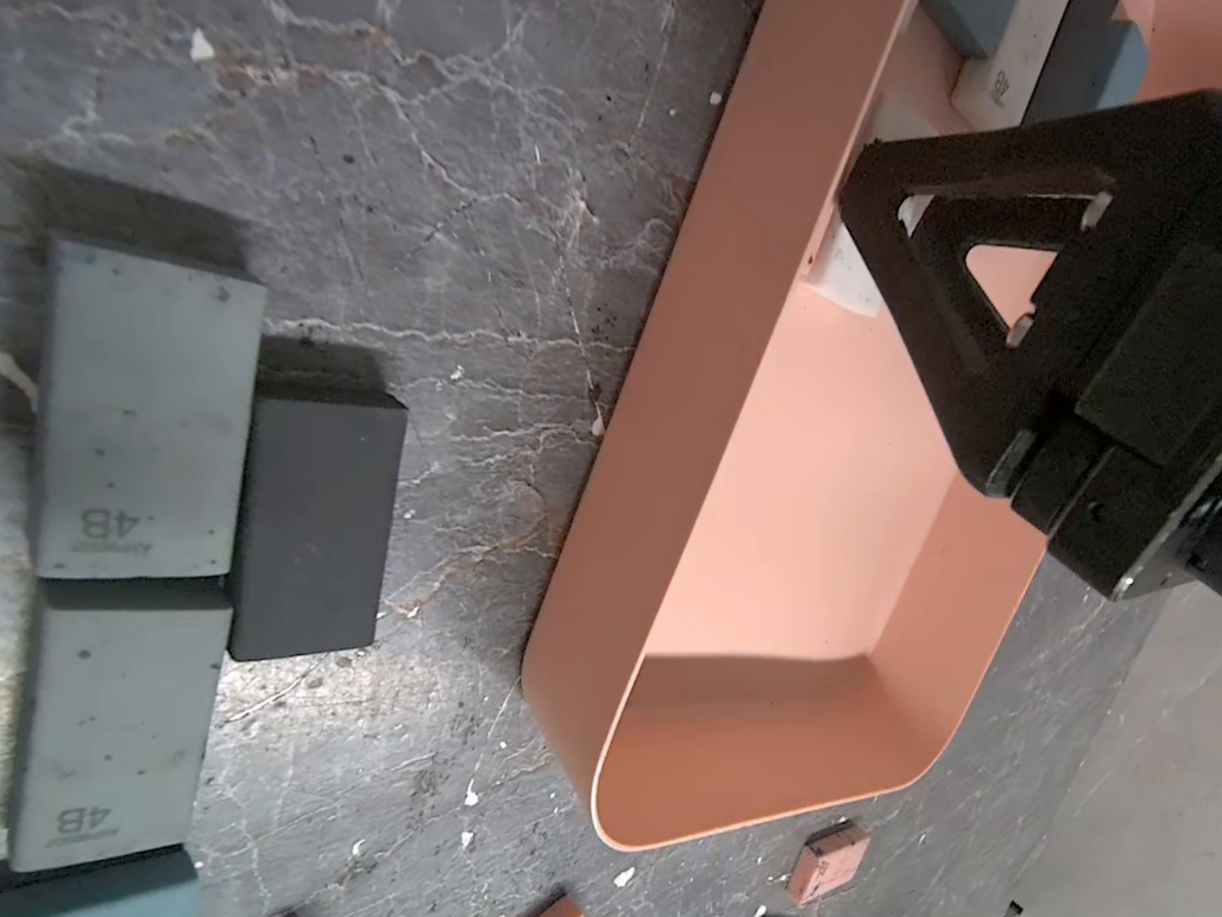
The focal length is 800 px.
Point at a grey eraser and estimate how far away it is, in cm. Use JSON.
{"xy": [130, 641], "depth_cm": 12.2}
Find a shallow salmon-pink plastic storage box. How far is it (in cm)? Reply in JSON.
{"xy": [787, 586], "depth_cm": 25.3}
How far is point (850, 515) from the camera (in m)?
0.260
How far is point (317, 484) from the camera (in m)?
0.132
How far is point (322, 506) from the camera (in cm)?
13.4
